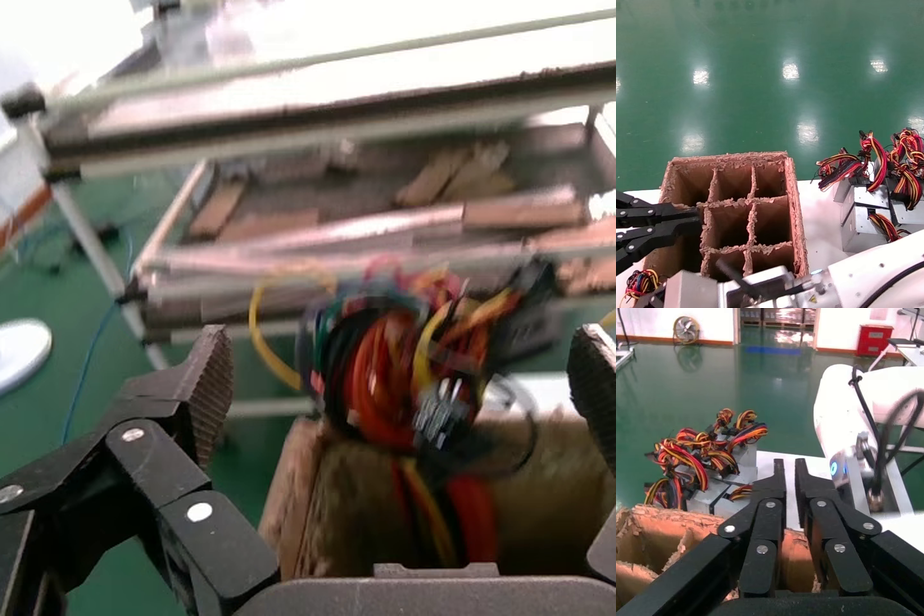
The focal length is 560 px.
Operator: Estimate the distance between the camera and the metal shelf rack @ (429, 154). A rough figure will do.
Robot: roughly 5 feet
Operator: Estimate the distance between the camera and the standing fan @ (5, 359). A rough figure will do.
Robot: roughly 7 feet
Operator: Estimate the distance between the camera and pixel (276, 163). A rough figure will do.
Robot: roughly 5 feet
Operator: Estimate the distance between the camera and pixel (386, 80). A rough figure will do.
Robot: roughly 3 feet
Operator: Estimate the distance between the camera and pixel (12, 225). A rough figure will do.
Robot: roughly 9 feet
